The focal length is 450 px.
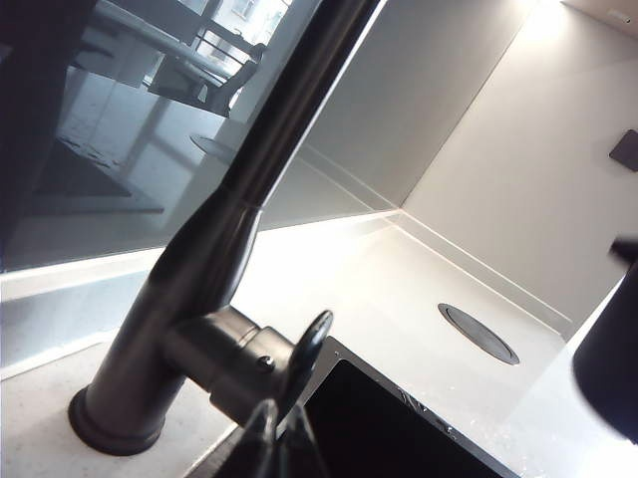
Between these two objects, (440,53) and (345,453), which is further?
(440,53)

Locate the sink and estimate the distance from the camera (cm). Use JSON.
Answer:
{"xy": [398, 438], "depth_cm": 39.3}

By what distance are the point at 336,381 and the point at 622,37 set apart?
1.23 m

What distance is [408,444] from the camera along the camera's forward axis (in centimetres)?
39.3

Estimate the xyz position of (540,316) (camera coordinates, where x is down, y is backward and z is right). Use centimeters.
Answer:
(21.0, -125.7, 58.9)

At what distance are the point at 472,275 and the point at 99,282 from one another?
1196mm

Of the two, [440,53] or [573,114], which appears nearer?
[440,53]

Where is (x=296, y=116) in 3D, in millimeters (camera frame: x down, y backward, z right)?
(-53, -194, -13)

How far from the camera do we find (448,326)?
761 millimetres

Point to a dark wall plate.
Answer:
(626, 149)

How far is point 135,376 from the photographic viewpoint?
0.22 meters

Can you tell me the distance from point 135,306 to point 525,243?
4.032ft

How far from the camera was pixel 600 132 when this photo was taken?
3.890ft

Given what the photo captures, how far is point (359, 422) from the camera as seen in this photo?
384mm

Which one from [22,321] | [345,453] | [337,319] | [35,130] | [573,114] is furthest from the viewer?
[573,114]

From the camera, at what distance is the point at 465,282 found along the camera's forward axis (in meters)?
1.20

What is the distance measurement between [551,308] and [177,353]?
4.112 ft

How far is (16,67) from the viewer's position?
17.4cm

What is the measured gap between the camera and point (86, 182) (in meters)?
0.24

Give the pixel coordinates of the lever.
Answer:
[308, 345]

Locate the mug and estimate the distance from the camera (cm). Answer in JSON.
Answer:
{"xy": [614, 368], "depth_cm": 24.2}

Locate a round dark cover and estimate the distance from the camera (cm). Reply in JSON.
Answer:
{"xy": [478, 332], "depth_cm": 82.5}
